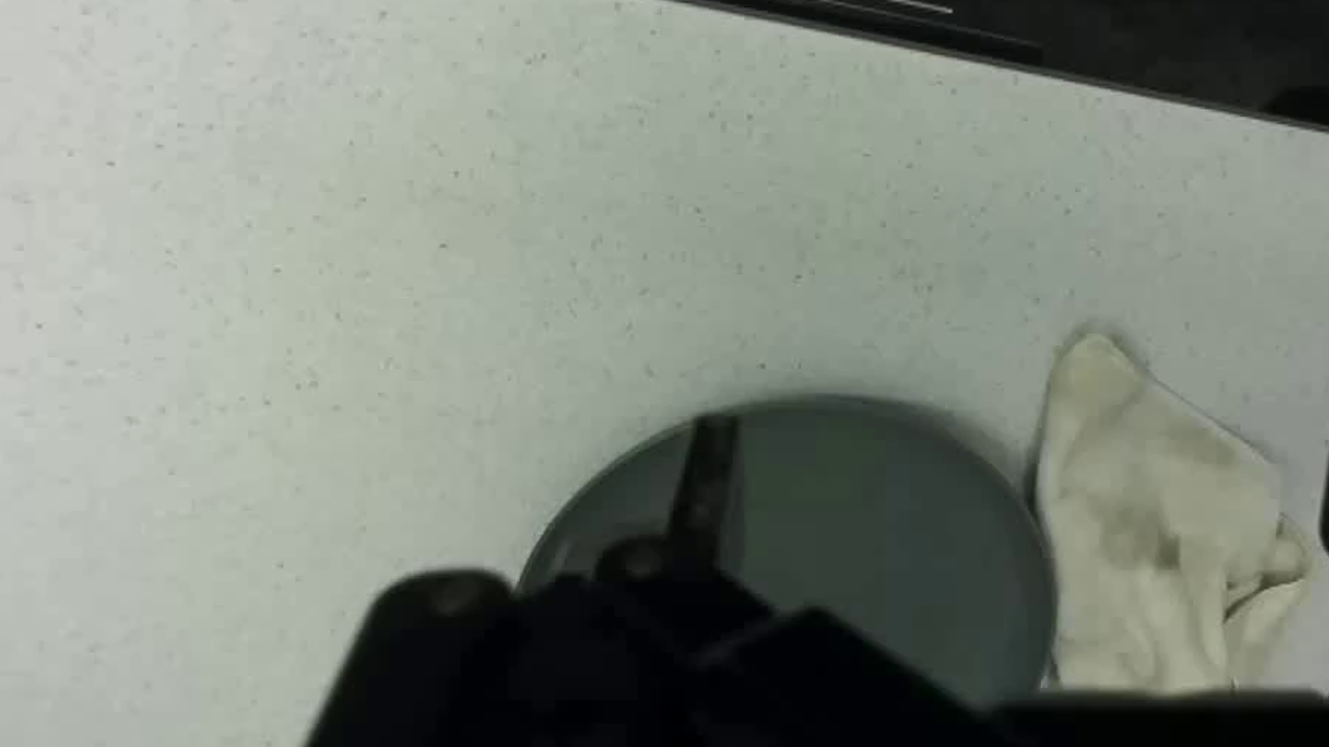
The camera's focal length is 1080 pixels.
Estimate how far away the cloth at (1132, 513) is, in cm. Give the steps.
True span ≈ 11.1 cm
Edges: (1042, 524), (1277, 498)
Span in pixels = √((1277 − 1042)² + (524 − 498)²) = 236 px
Distance from the camera = focal length × true span ÷ span in pixels = 1080 × 11.1 ÷ 236 = 50.8 cm
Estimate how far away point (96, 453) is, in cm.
45.7
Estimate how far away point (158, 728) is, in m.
0.513
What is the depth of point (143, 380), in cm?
44.7
